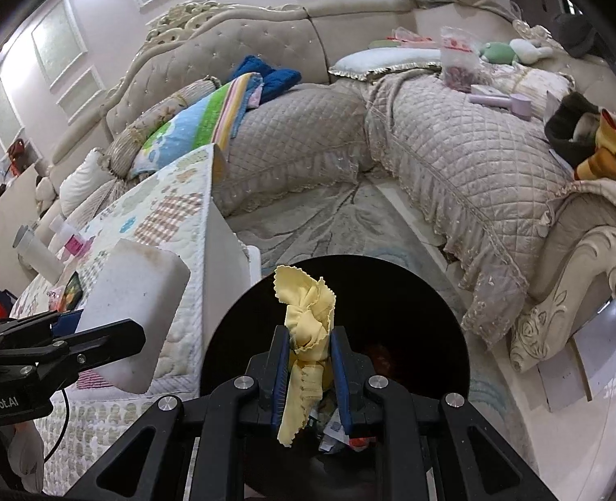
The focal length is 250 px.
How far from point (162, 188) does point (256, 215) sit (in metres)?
0.671

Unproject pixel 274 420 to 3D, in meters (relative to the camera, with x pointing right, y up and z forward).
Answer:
(-0.010, -0.051, 0.063)

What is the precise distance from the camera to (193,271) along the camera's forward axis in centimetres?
23.9

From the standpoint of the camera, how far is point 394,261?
0.766 meters

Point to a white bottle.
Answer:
[38, 251]

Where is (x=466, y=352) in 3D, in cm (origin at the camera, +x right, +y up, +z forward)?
(10.5, -6.4, 13.1)

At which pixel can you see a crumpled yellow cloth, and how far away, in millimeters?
[307, 328], 112 millimeters

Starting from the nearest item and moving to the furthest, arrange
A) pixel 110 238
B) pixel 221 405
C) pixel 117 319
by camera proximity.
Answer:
pixel 221 405
pixel 117 319
pixel 110 238

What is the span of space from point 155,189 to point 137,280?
0.398 m

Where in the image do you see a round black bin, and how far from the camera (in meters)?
[437, 332], 0.169 meters

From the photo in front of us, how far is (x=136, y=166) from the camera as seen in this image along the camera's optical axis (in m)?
0.868

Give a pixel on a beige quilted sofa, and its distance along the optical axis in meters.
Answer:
[445, 145], 0.535 meters

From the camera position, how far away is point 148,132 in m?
0.877

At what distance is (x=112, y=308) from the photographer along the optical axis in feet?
0.360

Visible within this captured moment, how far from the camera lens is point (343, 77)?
1197 mm

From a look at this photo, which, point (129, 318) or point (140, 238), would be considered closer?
point (129, 318)

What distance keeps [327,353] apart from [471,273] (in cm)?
55.5

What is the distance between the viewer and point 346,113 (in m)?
0.902

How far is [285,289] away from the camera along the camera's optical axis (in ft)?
0.434

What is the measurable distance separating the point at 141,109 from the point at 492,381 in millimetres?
2025

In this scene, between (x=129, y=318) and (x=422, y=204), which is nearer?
(x=129, y=318)

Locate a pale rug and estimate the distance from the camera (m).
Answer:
(344,222), 0.933 m
